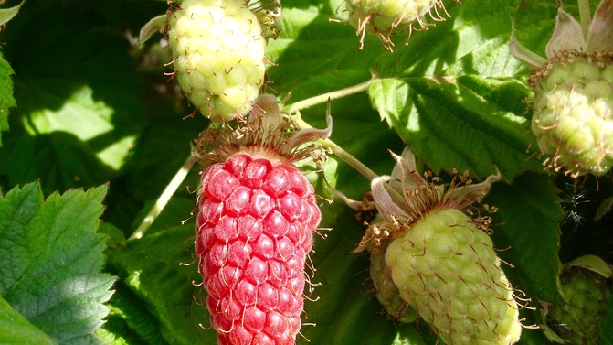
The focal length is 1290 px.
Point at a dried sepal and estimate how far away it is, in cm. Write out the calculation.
Location: (261, 135)
Endpoints: (195, 143), (331, 130)
Apparent size = √((331 - 195)² + (143 - 130)²) = 137 px
Actual size ≈ 2.2 cm
Depth = focal length · actual size / apparent size = 1290 · 2.2 / 137 = 20.7 cm
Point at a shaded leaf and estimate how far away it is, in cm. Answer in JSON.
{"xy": [32, 255], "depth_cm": 20.9}
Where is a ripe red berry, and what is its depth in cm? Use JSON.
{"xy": [256, 238], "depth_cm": 19.4}
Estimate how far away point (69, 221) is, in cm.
21.1
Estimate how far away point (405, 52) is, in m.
0.23
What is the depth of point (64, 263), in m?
0.21
